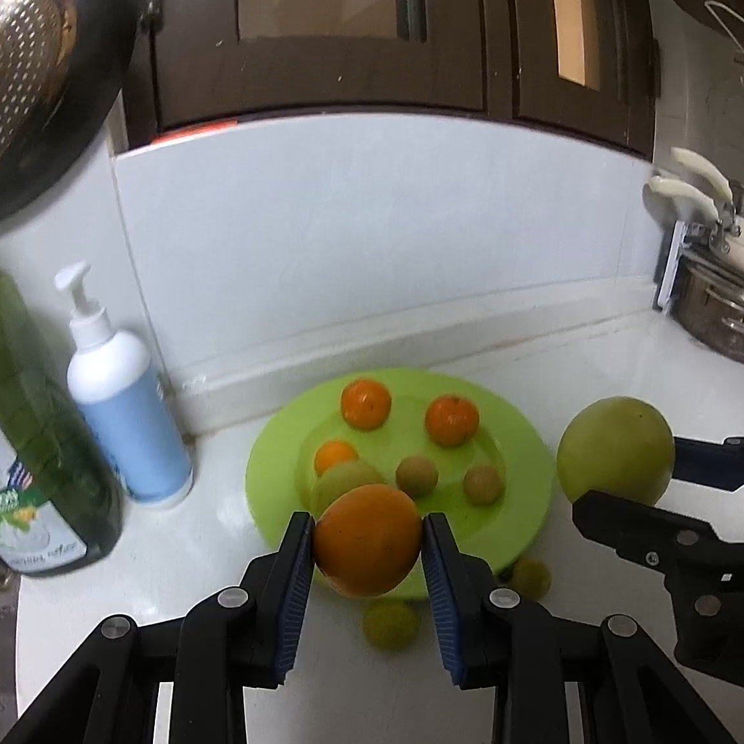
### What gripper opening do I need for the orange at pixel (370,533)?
3.2 centimeters.

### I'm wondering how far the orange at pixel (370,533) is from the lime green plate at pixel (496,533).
15.9 centimeters.

